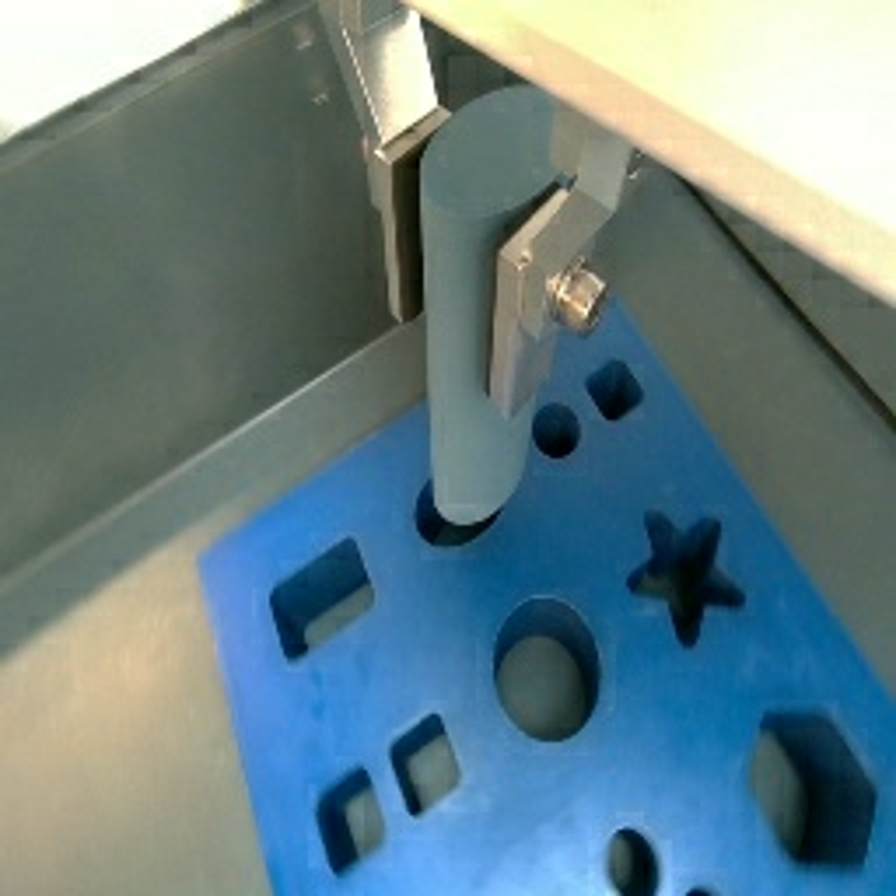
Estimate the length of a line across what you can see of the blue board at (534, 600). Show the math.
Actual size ≈ 26.1 cm
Edge pixels: (208, 600), (820, 600)
Size in pixels = 820 - 208 = 612 px
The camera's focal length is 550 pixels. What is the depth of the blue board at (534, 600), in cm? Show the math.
Depth = focal length * actual size / size in pixels = 550 * 26.1 / 612 = 23.5 cm
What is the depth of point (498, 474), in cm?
17.4
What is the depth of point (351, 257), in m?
0.32
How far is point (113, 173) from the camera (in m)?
0.25
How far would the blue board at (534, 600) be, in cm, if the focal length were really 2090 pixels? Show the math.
Depth = focal length * actual size / size in pixels = 2090 * 26.1 / 612 = 89.1 cm
